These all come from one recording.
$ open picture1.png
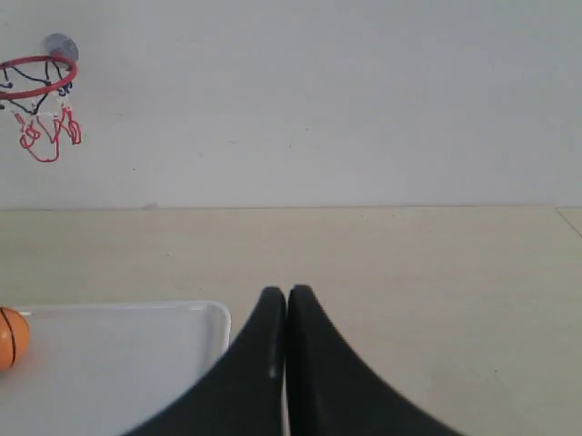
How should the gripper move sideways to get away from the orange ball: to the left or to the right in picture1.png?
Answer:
right
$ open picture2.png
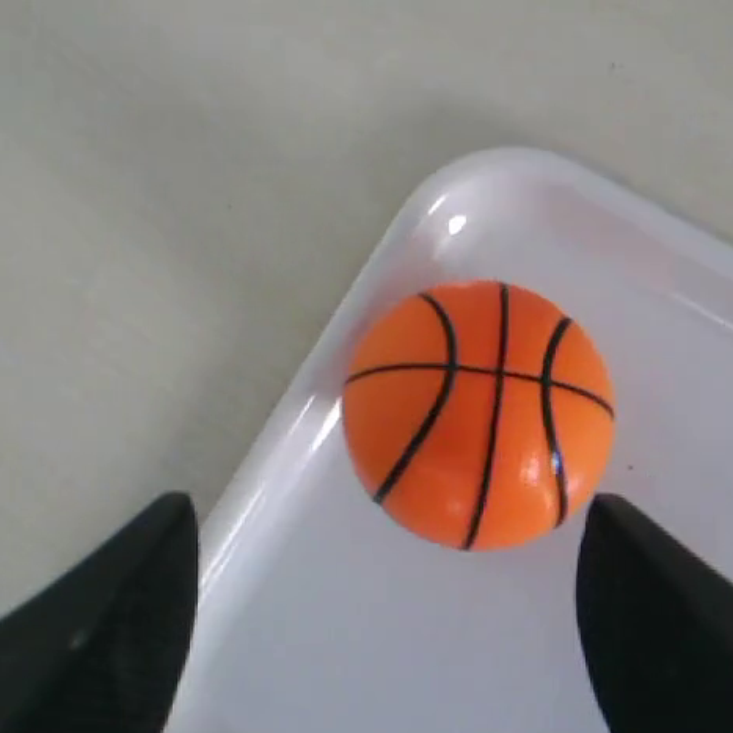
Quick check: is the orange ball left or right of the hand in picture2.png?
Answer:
right
